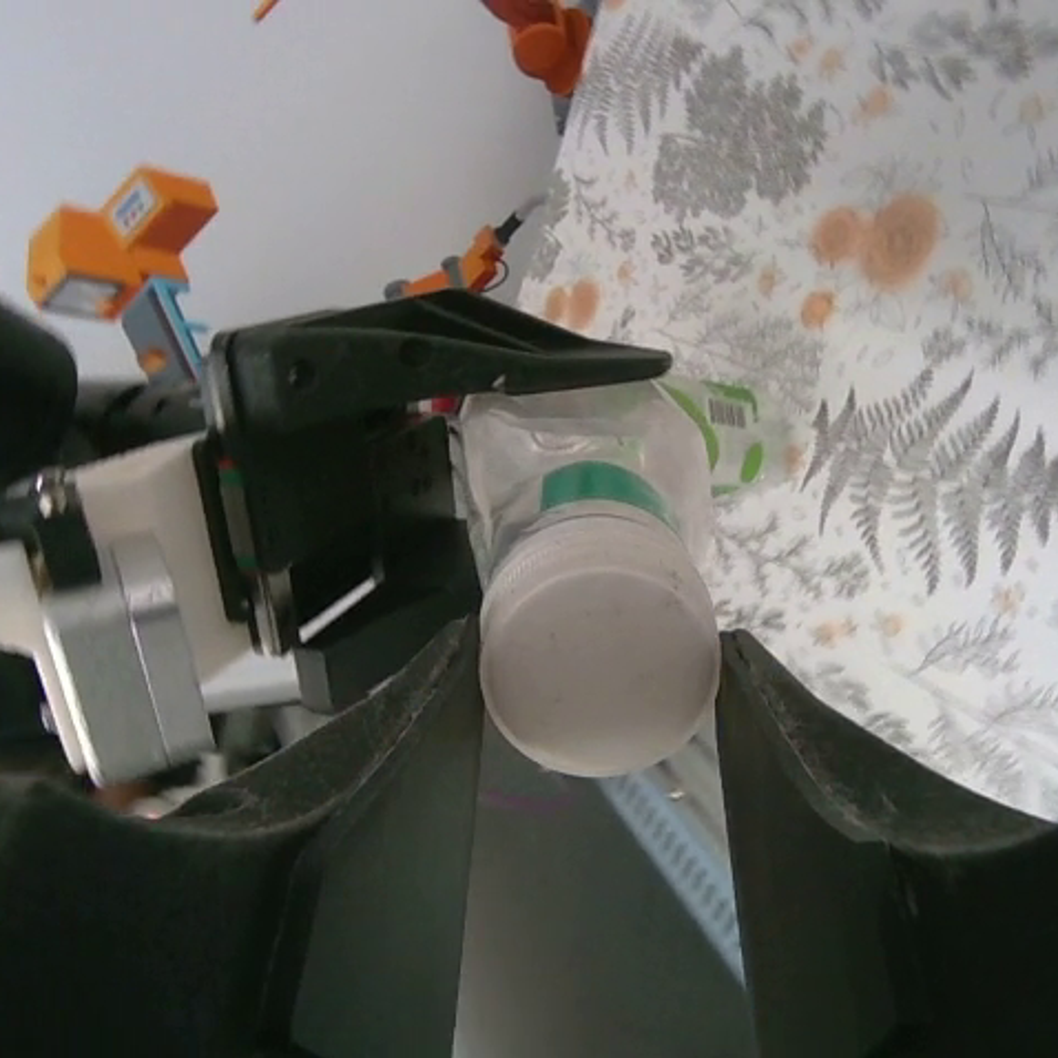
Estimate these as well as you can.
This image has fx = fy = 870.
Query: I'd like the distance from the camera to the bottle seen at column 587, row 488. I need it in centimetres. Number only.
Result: 16.5
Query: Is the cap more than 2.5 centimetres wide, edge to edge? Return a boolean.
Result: True
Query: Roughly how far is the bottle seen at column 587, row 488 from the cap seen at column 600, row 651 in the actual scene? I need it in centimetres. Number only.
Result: 4.4
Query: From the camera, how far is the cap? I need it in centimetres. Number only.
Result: 13.0
